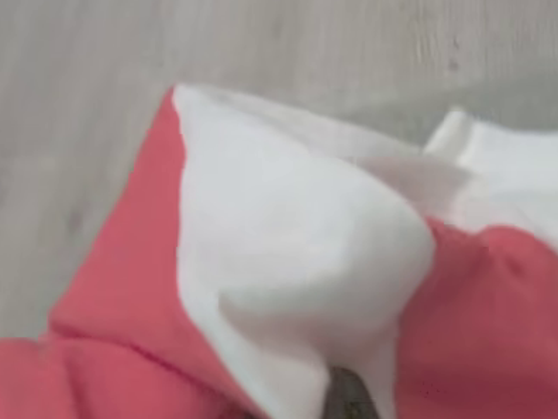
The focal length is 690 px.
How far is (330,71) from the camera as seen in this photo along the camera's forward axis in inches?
33.20

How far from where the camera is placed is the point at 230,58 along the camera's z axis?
93.3 cm

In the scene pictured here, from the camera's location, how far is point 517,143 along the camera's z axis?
0.191 m

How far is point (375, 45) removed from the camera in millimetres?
839

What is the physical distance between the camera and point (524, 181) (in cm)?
18.2

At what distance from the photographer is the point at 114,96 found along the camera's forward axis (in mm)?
988

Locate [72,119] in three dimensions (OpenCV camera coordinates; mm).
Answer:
(-282, -120, 996)

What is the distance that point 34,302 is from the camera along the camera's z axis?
0.808 meters

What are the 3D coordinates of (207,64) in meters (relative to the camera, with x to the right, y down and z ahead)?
(-0.091, -0.184, 0.945)

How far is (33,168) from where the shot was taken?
96.8 centimetres

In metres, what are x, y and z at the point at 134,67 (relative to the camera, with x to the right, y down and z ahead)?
(-0.198, -0.192, 1.009)

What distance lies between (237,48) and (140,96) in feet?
0.473

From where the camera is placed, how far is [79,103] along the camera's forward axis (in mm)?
1011
